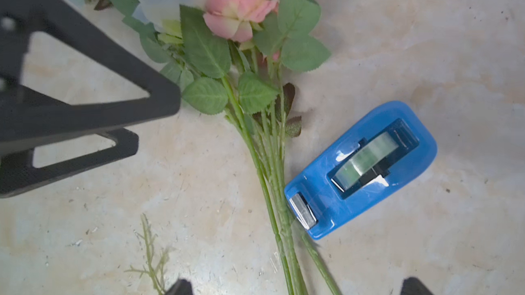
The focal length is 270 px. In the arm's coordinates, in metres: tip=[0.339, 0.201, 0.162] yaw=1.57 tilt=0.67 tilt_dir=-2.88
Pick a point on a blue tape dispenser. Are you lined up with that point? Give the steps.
Blue tape dispenser: pixel (385, 151)
Where the gripper would land if it went straight down: (330, 222)
Gap right in the image ≈ 0.040 m
Gap up in the image ≈ 0.049 m
Image right, in the arm's axes = (cos(yaw), sin(yaw)) = (cos(1.57), sin(1.57)) = (0.001, 1.000)
Image up, in the arm's axes = (-sin(yaw), cos(yaw)) = (-1.000, 0.001)
Move = gap right × image right + gap up × image up = 0.040 × (0.001, 1.000) + 0.049 × (-1.000, 0.001) = (-0.049, 0.040) m
New position = tip + move = (0.339, 0.201) + (-0.049, 0.040) = (0.290, 0.241) m
Length of the move = √((-0.049)² + 0.040²) = 0.063 m
Lined up (within 0.02 m)? 0.063 ≥ 0.02, so no
